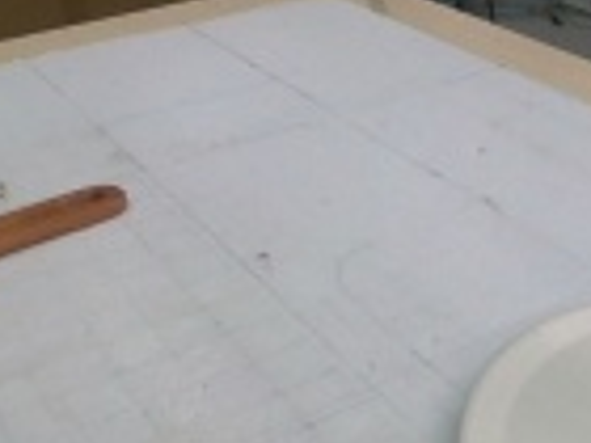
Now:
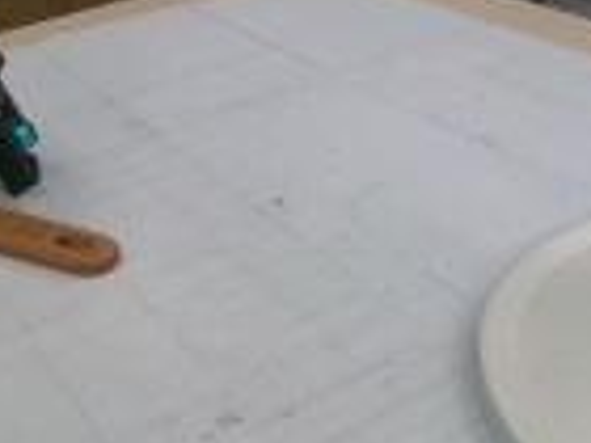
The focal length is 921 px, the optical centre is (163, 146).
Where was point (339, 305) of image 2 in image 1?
[316, 381]
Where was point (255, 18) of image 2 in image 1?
[258, 46]
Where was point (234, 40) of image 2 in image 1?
[234, 68]
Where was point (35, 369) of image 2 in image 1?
out of view
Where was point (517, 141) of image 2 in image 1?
[519, 203]
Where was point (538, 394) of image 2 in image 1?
out of view
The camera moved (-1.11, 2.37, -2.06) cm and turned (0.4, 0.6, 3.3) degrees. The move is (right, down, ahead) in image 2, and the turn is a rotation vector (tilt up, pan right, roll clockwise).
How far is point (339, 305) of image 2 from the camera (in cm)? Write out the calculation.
Match in image 1: (316, 381)
Lens distortion: small
With the camera's turn undone = (316, 381) rotated by (-0.4, -0.6, -3.3) degrees = (320, 379)
Disparity in y = 379 - 305 = 74 px
Pixels from centre = 379 - 146 = 233 px
Depth = (focal length × move down - pixels from centre × move ahead) / disparity = (921 × 2.37 - 233 × (-2.06)) / 74 = (2182.77 - (-479.98)) / 74 = 2662.75 / 74 = 36.0 cm
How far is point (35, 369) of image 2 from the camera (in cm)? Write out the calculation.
Match in image 1: out of view, so can't triangulate
Depth ≈ 34.4 cm
